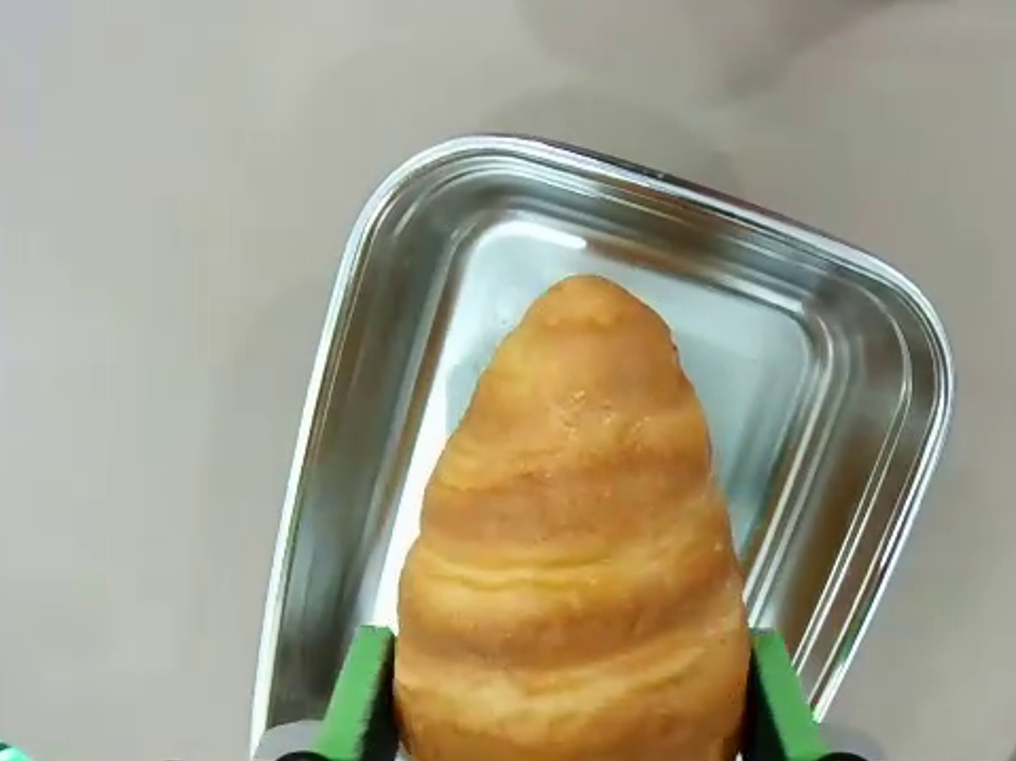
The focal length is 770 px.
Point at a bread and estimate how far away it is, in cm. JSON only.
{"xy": [573, 647], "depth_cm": 10.9}
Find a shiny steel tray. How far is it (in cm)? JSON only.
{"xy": [815, 355], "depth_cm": 19.3}
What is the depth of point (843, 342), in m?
0.185
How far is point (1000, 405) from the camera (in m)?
0.202
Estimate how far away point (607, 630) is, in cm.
11.0
